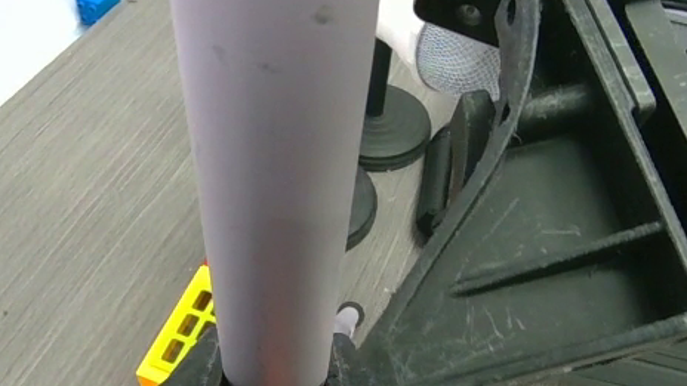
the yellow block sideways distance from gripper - Left by 6.1 cm.
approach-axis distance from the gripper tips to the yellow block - 17.5 cm.
